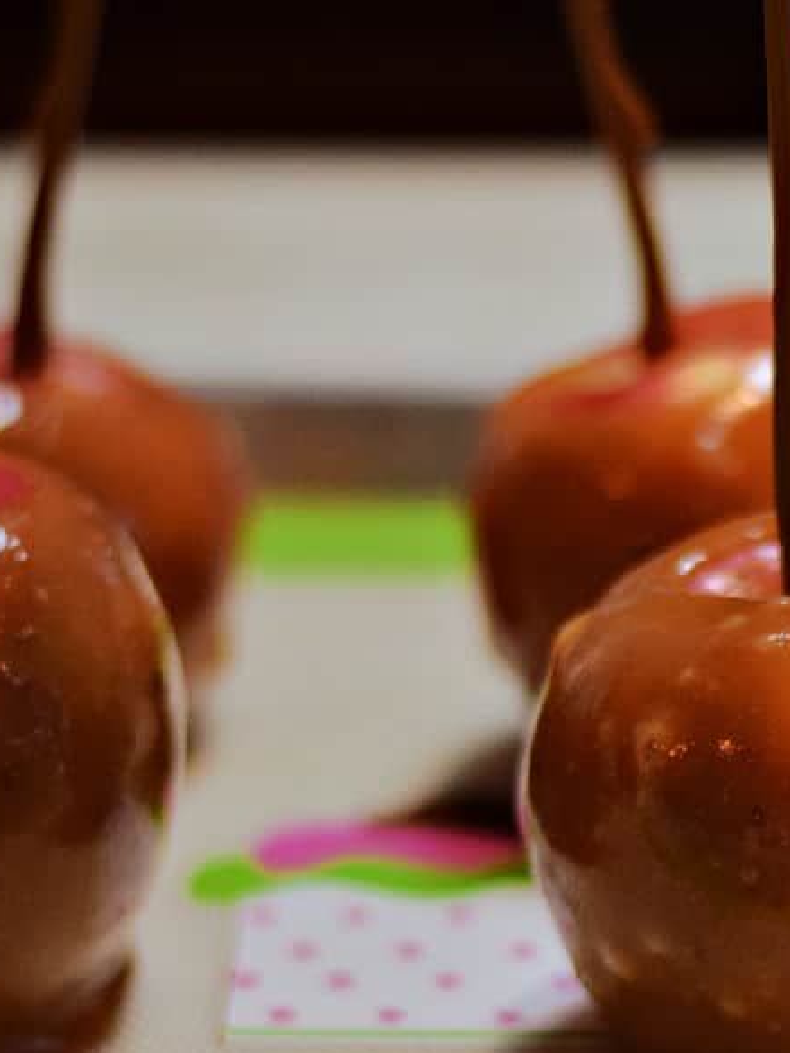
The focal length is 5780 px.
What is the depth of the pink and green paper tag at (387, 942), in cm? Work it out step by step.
Opposite edges: (197, 902), (543, 902)
Real size ≈ 4.3 cm
Apparent size = 543 - 197 = 346 px
Depth = focal length × real size / apparent size = 5780 × 4.3 / 346 = 71.8 cm
